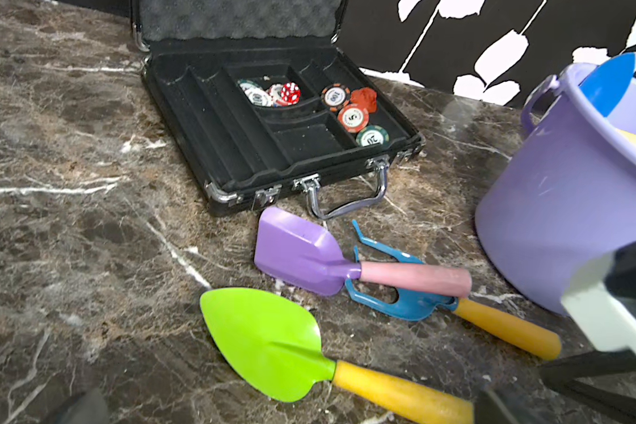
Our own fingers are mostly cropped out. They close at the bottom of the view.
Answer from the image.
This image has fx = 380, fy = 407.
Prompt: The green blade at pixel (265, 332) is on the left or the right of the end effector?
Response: left

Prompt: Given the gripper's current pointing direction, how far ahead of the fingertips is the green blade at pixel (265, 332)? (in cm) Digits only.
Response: 15

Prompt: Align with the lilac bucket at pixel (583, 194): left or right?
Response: right

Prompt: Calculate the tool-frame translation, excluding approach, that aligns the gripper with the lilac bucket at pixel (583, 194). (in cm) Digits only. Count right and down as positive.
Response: (25, 6)

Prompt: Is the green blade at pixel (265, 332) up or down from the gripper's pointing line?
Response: down

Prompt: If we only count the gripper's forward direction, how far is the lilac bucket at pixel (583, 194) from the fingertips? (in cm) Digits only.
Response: 22

